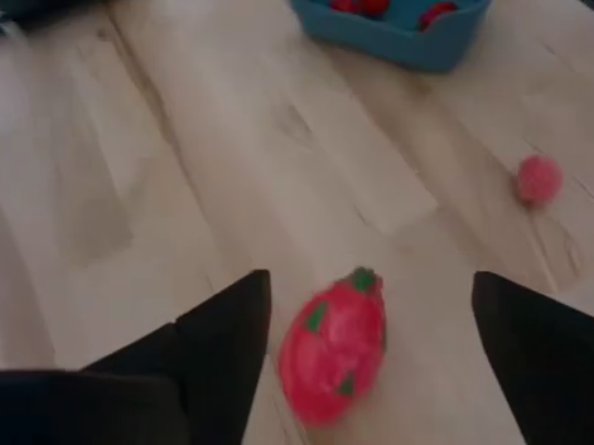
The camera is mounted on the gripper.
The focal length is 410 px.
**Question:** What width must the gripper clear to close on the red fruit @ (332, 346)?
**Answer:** 6.2 cm

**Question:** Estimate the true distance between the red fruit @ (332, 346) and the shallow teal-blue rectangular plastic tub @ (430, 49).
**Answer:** 20.7 cm

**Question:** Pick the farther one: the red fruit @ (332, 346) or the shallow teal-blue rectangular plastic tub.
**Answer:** the shallow teal-blue rectangular plastic tub

